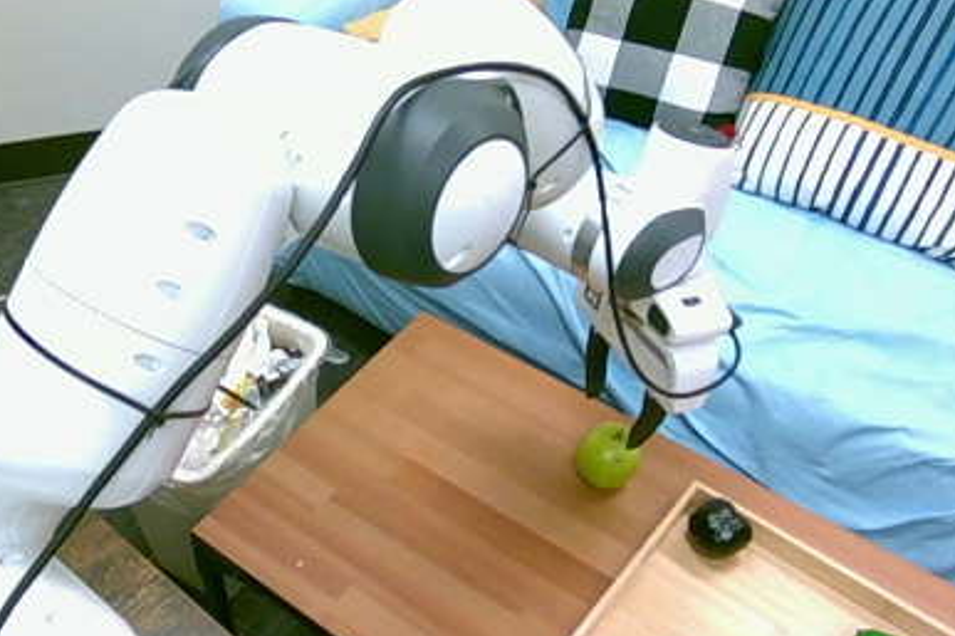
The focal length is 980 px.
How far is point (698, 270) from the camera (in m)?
0.910
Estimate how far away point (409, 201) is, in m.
0.467
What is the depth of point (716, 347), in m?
0.912
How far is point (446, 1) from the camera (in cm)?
55.4
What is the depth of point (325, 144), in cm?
49.1
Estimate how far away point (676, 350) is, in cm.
90.3
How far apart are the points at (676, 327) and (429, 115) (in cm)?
50.4
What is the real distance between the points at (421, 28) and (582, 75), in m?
0.112
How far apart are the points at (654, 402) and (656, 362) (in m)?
0.050
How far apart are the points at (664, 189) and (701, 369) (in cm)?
19.0
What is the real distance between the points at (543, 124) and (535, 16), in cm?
6.2
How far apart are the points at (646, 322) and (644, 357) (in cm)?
4.8
